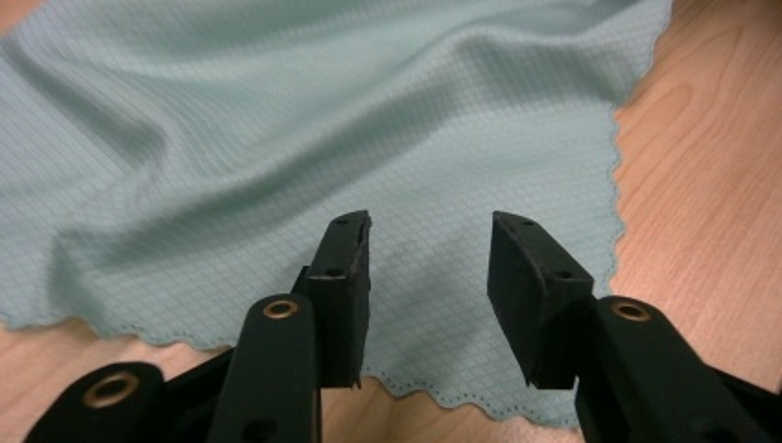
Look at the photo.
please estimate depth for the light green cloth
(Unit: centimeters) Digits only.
13.1

